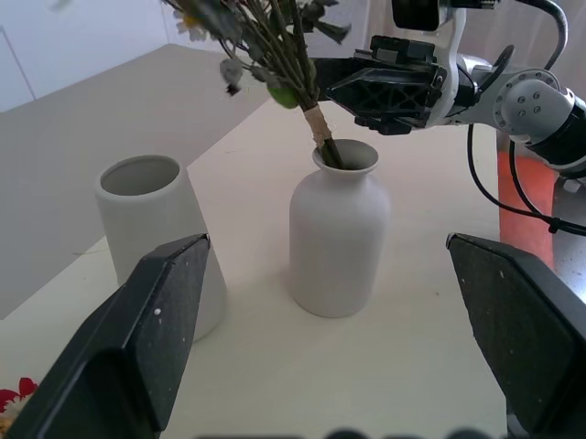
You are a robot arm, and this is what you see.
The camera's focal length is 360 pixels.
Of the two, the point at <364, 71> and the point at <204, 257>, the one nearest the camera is the point at <204, 257>.
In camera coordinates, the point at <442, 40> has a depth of 237 mm.
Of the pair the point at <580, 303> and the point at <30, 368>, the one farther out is the point at <30, 368>.
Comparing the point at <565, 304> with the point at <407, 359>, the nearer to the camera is the point at <565, 304>.
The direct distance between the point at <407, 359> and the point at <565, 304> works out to 238 mm.
